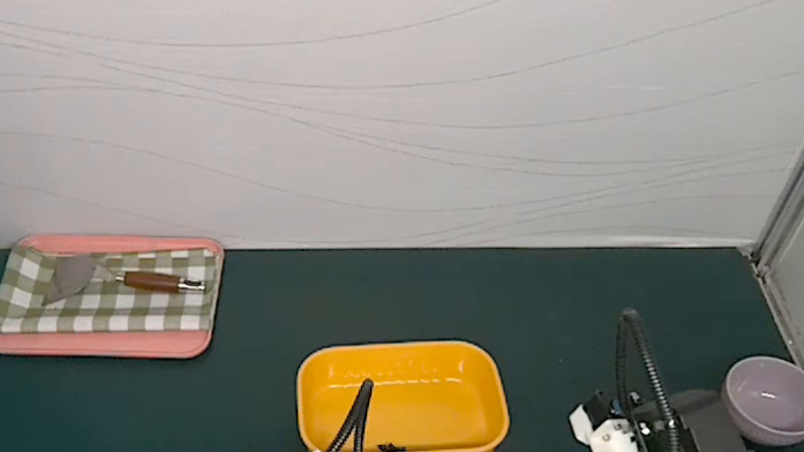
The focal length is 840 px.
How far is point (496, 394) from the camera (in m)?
1.012
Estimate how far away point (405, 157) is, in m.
1.146
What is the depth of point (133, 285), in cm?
117.9
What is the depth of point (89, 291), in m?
1.170
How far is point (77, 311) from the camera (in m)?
1.152
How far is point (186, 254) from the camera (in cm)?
123.3
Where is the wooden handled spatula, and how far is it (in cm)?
(72, 272), 120.7 cm
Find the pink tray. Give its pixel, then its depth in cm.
(57, 344), 112.9 cm
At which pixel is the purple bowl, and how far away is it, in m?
(767, 400), 1.049 m
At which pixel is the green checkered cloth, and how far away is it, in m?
(104, 302), 1.173 m
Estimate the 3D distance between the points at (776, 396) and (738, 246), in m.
0.311
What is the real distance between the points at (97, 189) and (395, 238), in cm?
43.0
